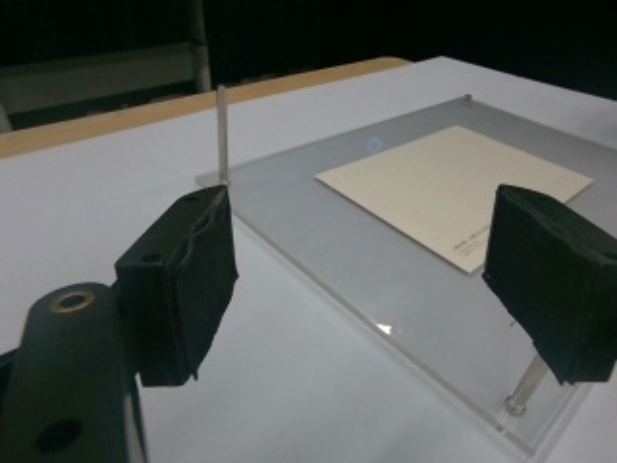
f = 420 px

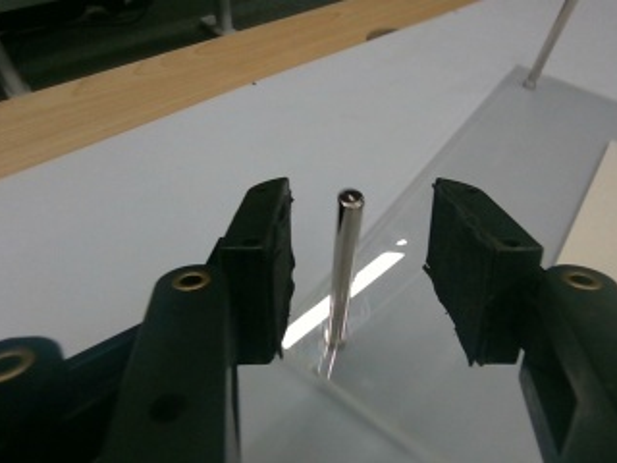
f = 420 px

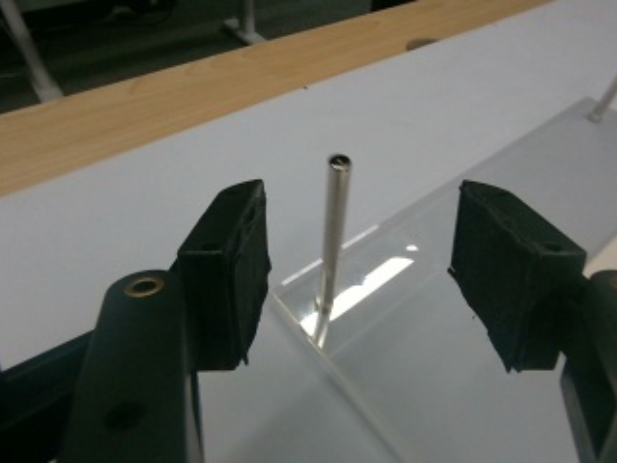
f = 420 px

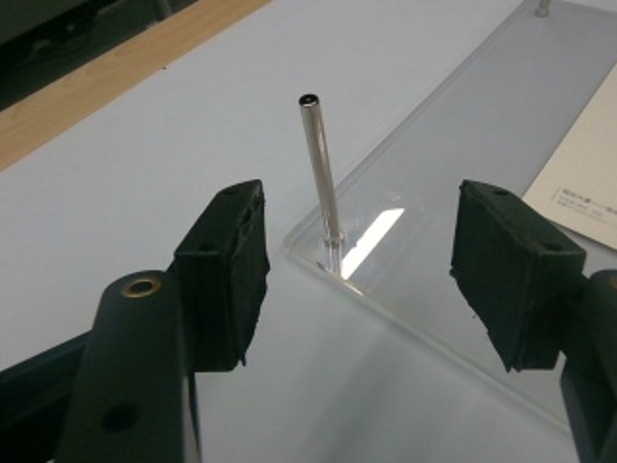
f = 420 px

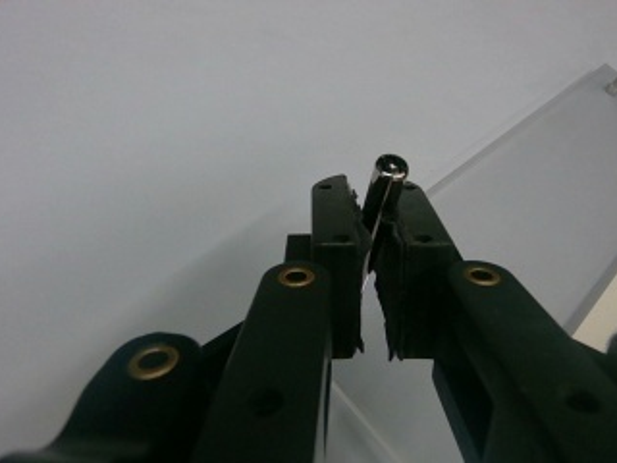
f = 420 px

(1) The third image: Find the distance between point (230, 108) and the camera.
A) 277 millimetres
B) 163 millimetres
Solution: A) 277 millimetres
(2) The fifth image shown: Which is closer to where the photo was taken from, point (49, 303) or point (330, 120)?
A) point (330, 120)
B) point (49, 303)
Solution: B) point (49, 303)
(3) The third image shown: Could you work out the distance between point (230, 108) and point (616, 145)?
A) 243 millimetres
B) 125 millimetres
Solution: A) 243 millimetres
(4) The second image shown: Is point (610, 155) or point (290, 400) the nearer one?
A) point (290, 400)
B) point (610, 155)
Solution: A) point (290, 400)
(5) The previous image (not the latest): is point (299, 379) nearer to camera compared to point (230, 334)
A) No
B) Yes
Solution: A) No
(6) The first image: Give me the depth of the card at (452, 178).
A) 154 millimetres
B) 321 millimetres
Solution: B) 321 millimetres
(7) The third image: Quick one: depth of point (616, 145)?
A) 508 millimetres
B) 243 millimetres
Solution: B) 243 millimetres
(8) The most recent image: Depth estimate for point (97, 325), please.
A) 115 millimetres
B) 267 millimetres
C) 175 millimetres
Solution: A) 115 millimetres
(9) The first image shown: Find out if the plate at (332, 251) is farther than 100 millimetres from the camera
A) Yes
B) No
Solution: A) Yes
